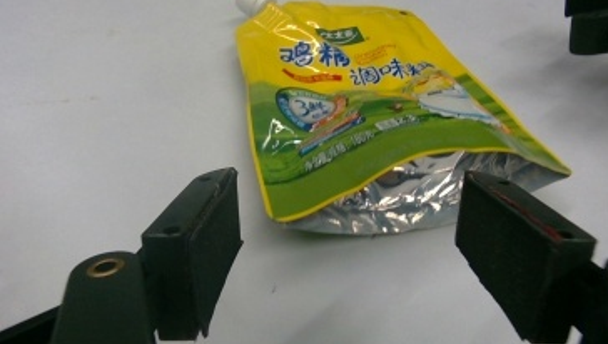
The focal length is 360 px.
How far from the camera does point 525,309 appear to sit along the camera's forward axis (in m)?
0.07

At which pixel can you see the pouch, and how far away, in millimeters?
(359, 114), 173 millimeters

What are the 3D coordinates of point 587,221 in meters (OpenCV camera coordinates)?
(0.142, 0.025, 0.176)

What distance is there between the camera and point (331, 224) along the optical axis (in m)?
0.15

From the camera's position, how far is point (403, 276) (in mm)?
153

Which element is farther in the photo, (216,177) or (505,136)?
(505,136)

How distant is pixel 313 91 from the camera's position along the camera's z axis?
216 millimetres

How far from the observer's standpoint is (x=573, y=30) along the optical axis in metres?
0.21

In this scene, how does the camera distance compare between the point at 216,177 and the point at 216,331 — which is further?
the point at 216,331

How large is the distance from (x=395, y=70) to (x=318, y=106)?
6.4cm

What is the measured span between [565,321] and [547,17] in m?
0.34

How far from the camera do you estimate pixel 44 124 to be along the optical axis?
19.5 centimetres

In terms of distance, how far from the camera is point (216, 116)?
20.7 cm

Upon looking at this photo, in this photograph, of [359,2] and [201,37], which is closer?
[201,37]

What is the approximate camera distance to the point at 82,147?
18.6cm

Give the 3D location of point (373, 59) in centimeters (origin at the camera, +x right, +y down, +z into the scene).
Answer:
(4.7, -7.5, 24.1)

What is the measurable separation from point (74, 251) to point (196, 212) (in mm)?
108
